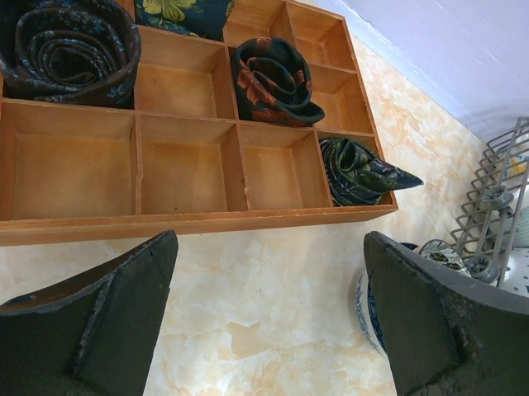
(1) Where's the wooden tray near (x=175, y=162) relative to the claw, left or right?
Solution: left
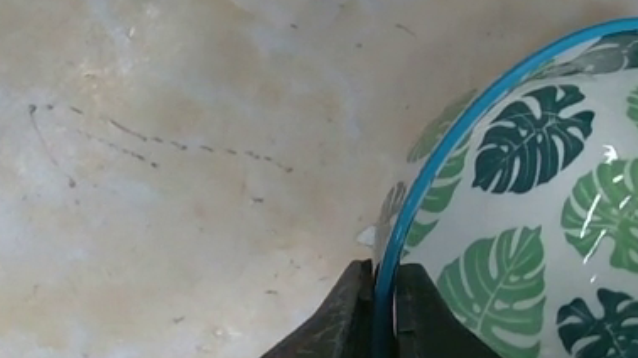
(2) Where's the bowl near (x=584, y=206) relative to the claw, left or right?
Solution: right
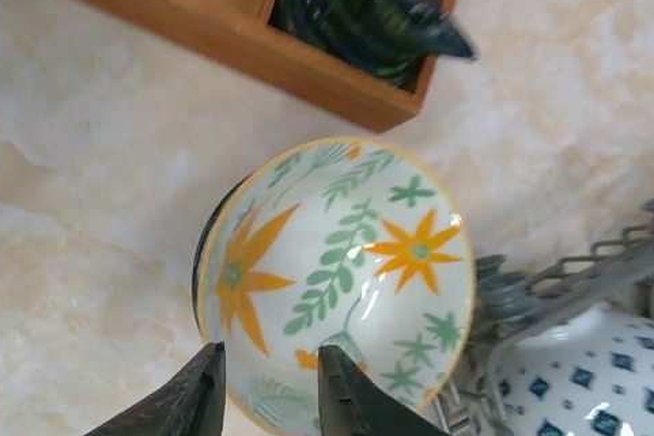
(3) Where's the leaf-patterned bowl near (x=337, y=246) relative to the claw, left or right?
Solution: right
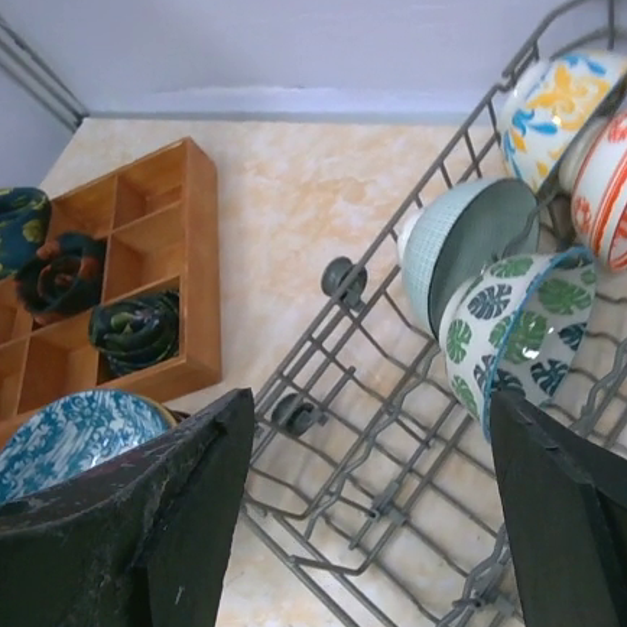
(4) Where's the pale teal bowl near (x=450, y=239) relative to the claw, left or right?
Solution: right
